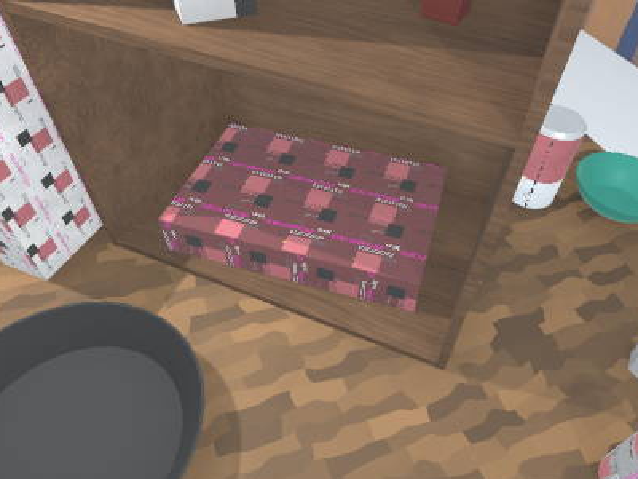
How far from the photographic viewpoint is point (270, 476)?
0.43m

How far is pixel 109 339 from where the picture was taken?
508 millimetres

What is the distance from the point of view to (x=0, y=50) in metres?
0.44

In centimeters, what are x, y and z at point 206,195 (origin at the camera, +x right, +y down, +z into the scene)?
(-12.7, -5.0, 57.5)

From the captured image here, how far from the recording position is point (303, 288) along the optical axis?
1.804ft

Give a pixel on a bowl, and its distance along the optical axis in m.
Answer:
(624, 187), 0.661 m

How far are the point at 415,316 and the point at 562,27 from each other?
1.134 feet

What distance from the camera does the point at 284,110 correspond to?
0.68 metres

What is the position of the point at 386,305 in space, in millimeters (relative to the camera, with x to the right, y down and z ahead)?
(75, 72, 533)

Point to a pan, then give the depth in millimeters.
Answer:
[37, 449], 445 millimeters

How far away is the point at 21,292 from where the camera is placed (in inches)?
22.08

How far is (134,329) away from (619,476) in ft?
1.49

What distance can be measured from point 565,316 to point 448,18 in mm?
348

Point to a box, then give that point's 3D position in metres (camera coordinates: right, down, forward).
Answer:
(310,214), at (-0.008, -0.028, 0.554)

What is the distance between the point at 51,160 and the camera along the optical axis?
52.8cm

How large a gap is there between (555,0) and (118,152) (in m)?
0.46

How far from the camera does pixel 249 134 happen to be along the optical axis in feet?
2.13
